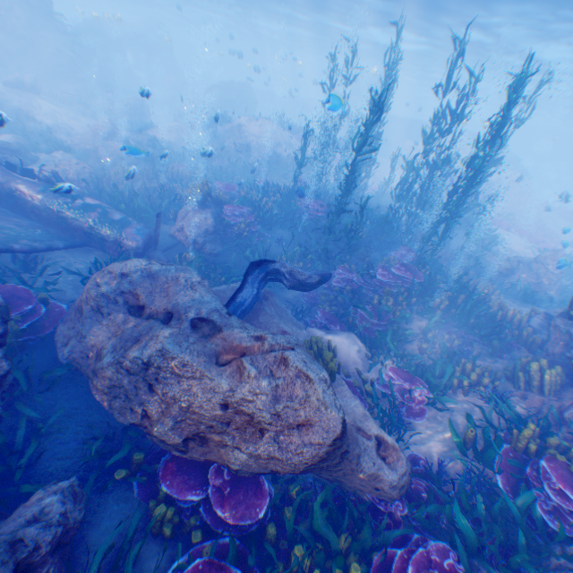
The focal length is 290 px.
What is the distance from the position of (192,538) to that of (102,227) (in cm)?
856

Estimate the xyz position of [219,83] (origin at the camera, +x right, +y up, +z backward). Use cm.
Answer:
(-744, 2262, -3195)

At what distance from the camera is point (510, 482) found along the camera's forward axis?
4.97 metres

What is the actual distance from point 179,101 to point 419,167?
38959 mm

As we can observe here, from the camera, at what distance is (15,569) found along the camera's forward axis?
2.90 m

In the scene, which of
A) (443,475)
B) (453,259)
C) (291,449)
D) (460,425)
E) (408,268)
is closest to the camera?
(291,449)

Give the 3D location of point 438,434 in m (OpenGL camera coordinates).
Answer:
(3.28, -3.20, -6.19)

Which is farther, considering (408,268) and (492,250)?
(492,250)

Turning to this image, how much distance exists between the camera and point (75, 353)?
17.2ft

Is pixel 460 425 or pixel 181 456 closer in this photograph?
pixel 181 456

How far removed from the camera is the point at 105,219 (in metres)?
9.02

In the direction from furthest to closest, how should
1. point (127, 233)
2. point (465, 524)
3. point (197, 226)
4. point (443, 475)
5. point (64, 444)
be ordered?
point (197, 226), point (127, 233), point (443, 475), point (64, 444), point (465, 524)

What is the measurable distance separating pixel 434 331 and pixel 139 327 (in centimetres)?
782

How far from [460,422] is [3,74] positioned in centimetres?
3622

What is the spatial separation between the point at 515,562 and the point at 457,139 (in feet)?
40.4

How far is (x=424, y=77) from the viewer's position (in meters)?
45.8

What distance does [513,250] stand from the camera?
60.6 feet

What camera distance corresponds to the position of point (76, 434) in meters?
5.06

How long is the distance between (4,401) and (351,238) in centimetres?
1005

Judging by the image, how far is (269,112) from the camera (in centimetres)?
4572

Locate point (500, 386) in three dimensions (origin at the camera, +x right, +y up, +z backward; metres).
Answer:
(5.26, -2.46, -7.05)

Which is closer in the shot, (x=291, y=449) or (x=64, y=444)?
(x=291, y=449)

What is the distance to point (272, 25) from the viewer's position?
122 ft
